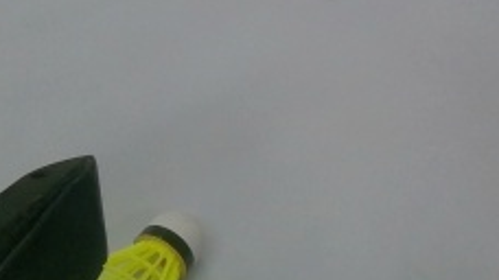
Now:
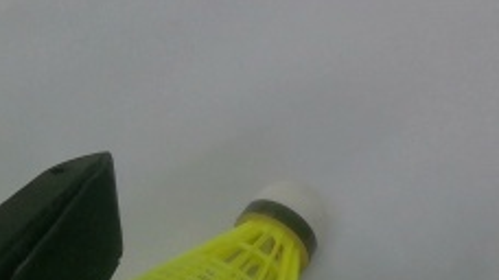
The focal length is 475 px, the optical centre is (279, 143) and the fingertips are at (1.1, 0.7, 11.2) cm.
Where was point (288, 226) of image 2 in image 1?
[172, 246]
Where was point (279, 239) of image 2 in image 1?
[162, 254]
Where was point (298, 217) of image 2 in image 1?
[180, 239]
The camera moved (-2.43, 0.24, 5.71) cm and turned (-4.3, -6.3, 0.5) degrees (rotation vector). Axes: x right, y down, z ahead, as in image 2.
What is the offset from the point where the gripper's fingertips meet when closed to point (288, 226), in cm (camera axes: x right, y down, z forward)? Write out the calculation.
In image 1: (172, 246)
Lens distortion: small
With the camera's turn undone = (172, 246) rotated by (4.3, 6.3, -0.5) degrees = (228, 208)
Parallax in x = 228 - 288 = -60 px
Pixels from centre = 228 - 279 = -51 px
Depth = (focal length · move right - pixels from centre · move ahead) / parallax = (475 · (-2.43) - (-51) · 5.71) / (-60) = (-1154.25 - (-291.21)) / (-60) = -863.04 / (-60) = 14.4 cm
Right of the camera = (x - centre x) · depth / focal length = (288 - 279) · 14.4 / 475 = 0.3 cm
Down from the camera = (y - centre y) · depth / focal length = (226 - 143) · 14.4 / 475 = 2.5 cm
Offset = (right, down, depth) - fingertips = (0.3, 2.5, 14.4) - (1.1, 0.7, 11.2) = (-0.8, 1.8, 3.2) cm
Between the fingers? no
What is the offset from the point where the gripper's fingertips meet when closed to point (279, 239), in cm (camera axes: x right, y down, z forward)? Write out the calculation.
In image 1: (162, 254)
Lens distortion: small
With the camera's turn undone = (162, 254) rotated by (4.3, 6.3, -0.5) degrees = (218, 216)
Parallax in x = 218 - 279 = -61 px
Pixels from centre = 218 - 279 = -61 px
Depth = (focal length · move right - pixels from centre · move ahead) / parallax = (475 · (-2.43) - (-61) · 5.71) / (-61) = (-1154.25 - (-348.31)) / (-61) = -805.94 / (-61) = 13.2 cm
Right of the camera = (x - centre x) · depth / focal length = (279 - 279) · 13.2 / 475 = 0.0 cm
Down from the camera = (y - centre y) · depth / focal length = (239 - 143) · 13.2 / 475 = 2.7 cm
Offset = (right, down, depth) - fingertips = (0.0, 2.7, 13.2) - (1.1, 0.7, 11.2) = (-1.1, 2.0, 2.0) cm
Between the fingers? no
